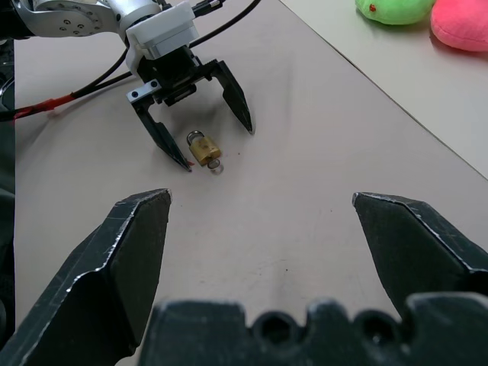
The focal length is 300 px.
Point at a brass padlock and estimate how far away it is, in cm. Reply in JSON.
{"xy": [203, 149], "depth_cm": 27.3}
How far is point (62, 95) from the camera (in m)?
0.355
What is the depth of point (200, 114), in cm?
31.4
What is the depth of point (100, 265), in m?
0.058
